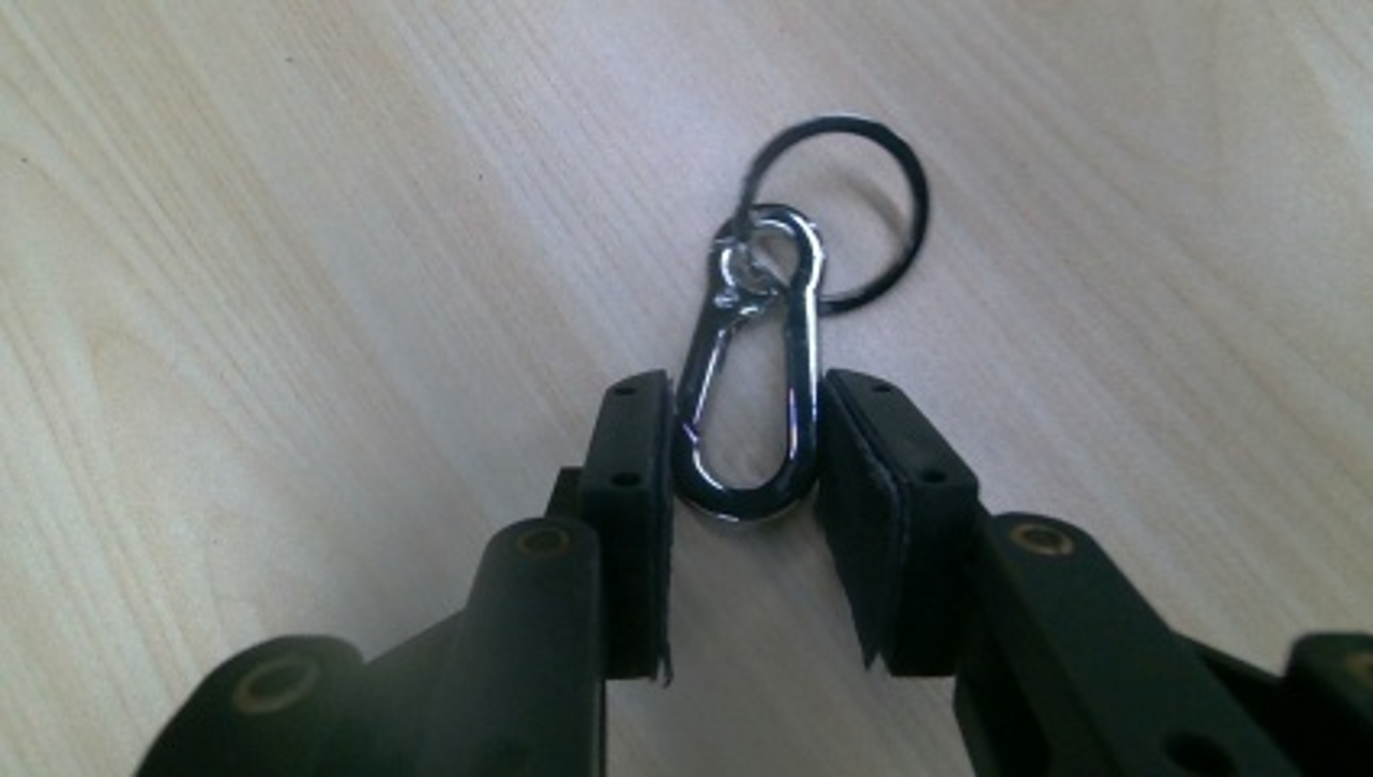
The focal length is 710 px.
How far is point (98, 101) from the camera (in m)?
0.122
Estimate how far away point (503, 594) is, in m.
0.062
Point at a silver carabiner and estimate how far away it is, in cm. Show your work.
Location: (746, 286)
Endpoints: (742, 520), (752, 209)
Size in pixels = √((752 - 742)² + (520 - 209)²) = 311 px
True size ≈ 5.0 cm
Distance = focal length × true size / size in pixels = 710 × 5.0 / 311 = 11.4 cm
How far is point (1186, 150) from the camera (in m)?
0.115
